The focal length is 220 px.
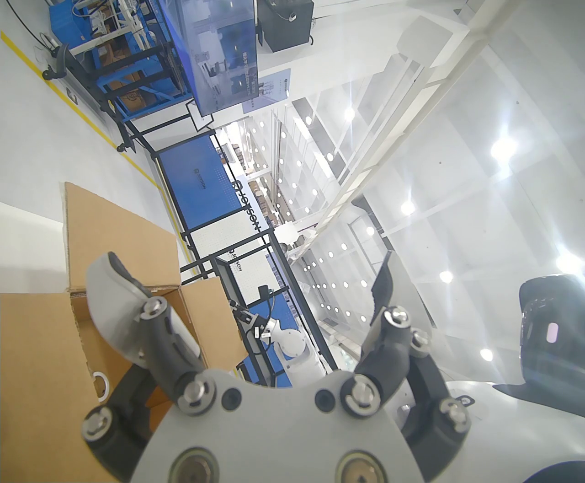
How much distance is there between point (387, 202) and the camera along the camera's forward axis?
5.34 metres

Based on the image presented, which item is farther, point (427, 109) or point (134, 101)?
point (427, 109)

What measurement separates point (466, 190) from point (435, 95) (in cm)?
191.3

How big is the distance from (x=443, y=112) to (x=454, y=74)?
0.65 m

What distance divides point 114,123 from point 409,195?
5423mm

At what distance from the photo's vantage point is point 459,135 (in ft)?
12.52

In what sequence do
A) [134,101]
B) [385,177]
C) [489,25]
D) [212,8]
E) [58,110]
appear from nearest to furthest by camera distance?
[58,110]
[212,8]
[134,101]
[489,25]
[385,177]

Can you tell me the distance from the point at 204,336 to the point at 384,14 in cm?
479.8

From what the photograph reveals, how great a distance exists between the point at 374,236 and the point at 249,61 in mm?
5095

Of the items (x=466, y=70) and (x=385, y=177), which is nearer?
(x=466, y=70)

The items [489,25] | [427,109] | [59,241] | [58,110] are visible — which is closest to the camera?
[59,241]

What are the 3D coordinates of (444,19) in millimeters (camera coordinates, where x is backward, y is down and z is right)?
(-2964, -3481, 2543)

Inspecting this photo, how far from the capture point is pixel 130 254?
0.32m

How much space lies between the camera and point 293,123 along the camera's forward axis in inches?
218.39

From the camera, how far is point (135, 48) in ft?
7.17

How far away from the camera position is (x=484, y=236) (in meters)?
3.89

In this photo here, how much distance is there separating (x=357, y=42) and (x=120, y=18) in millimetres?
3239

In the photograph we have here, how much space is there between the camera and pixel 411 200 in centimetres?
483.3

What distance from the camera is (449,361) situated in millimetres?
4784

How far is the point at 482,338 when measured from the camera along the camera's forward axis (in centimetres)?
426.9

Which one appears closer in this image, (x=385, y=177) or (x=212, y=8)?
(x=212, y=8)

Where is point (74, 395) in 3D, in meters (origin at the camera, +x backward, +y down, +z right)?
(-0.166, 0.125, -0.171)

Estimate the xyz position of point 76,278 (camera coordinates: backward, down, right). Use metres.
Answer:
(-0.214, 0.034, -0.209)
